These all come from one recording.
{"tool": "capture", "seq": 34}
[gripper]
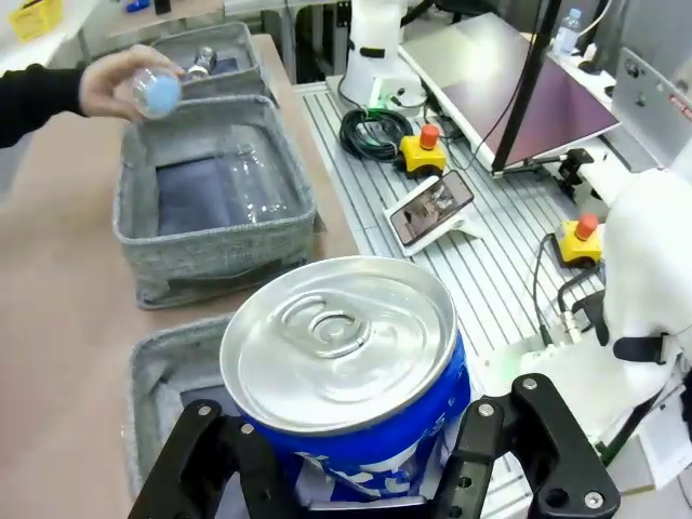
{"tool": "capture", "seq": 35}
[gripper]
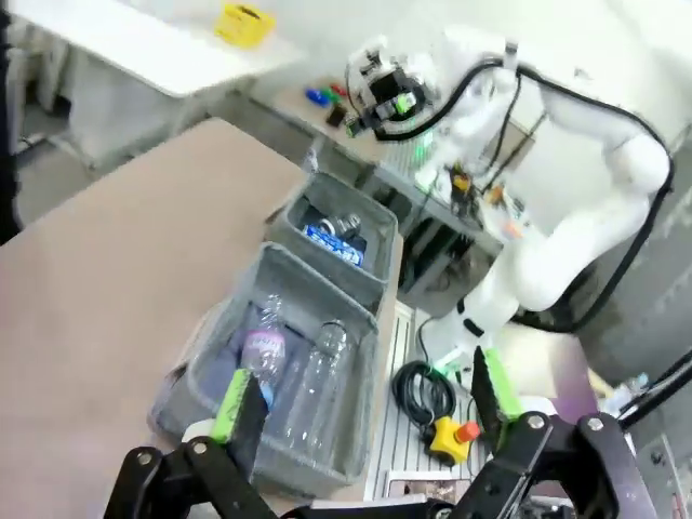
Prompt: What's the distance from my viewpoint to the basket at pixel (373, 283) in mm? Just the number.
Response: 670

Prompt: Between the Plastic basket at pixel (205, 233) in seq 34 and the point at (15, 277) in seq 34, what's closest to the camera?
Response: Plastic basket at pixel (205, 233) in seq 34

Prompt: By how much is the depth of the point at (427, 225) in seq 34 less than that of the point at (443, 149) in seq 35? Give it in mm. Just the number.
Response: 1244

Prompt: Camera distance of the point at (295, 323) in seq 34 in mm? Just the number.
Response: 121

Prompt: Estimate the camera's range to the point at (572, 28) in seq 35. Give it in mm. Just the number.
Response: 2411

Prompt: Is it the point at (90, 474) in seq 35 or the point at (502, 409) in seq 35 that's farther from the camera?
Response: point at (90, 474) in seq 35

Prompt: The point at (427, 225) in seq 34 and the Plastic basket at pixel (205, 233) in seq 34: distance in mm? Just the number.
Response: 396

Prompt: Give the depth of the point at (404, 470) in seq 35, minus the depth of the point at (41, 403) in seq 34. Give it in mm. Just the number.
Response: 337

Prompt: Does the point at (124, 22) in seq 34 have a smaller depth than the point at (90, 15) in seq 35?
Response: no

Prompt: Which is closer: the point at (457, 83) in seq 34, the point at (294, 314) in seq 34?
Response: point at (294, 314) in seq 34

